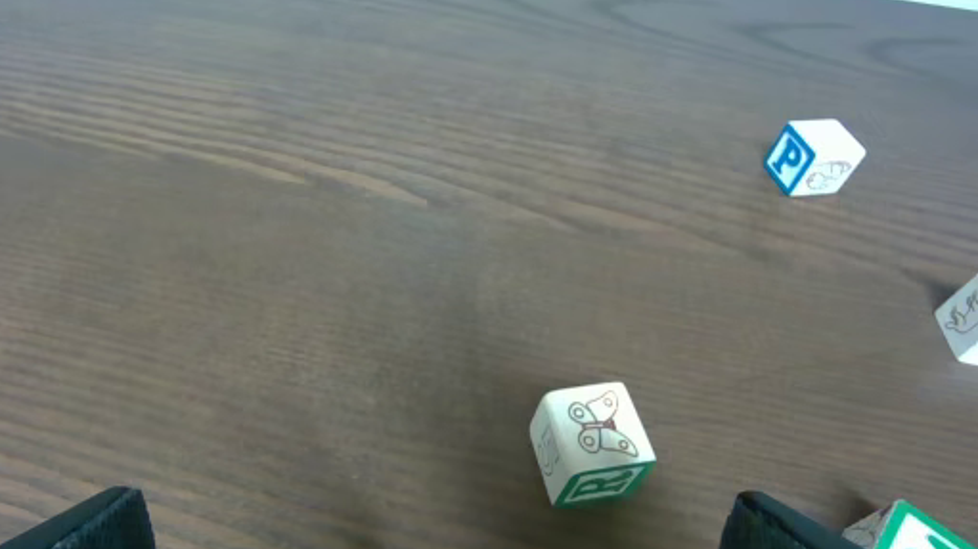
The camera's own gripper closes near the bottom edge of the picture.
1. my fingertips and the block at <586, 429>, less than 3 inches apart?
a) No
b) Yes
a
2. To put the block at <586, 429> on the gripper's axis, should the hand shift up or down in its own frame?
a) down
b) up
a
